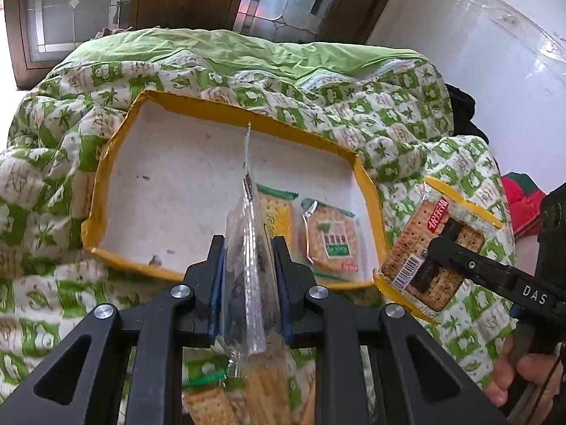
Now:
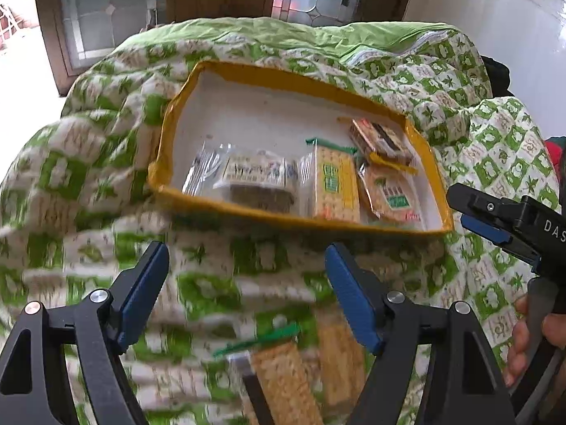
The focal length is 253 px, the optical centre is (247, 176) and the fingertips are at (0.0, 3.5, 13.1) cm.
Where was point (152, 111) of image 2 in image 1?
[88, 155]
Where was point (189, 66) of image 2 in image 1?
[132, 94]
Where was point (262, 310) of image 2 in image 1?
[191, 359]
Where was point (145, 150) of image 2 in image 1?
[80, 196]
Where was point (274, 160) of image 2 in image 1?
[210, 203]
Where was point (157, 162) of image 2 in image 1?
[90, 218]
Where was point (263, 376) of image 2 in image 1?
[195, 415]
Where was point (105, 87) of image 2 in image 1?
[47, 116]
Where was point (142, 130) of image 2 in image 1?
[77, 176]
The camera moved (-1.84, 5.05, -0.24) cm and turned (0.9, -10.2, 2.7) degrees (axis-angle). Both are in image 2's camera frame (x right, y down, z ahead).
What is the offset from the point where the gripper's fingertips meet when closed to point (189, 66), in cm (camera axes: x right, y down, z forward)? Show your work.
In image 1: (132, 94)
Lens distortion: noticeable, but triangulation still works here
With the camera's turn undone = (132, 94) rotated by (-0.9, 10.2, -2.7) degrees = (180, 107)
Disparity in y = 107 - 66 = 41 px
Pixels from centre = 107 - 176 = -69 px
Depth = (focal length * move down - pixels from centre * move ahead) / disparity = (253 * 5.05 - (-69) * (-0.24)) / 41 = (1277.65 - 16.56) / 41 = 1261.09 / 41 = 30.8 cm
Right of the camera: about -7.7 cm
Down from the camera: about -14.6 cm
Offset = (right, down, depth) - fingertips = (-7.7, -14.6, 30.8) - (0.0, 3.5, 13.1) = (-7.7, -18.1, 17.7) cm
Between the fingers? no
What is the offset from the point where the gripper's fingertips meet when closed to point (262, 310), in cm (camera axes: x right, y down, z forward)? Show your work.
In image 1: (191, 359)
Lens distortion: too large to triangulate
Depth: about 16.3 cm
Right of the camera: about 1.1 cm
Down from the camera: about 9.5 cm
Offset = (right, down, depth) - fingertips = (1.1, 9.5, 16.3) - (0.0, 3.5, 13.1) = (1.1, 6.0, 3.2) cm
Between the fingers? no
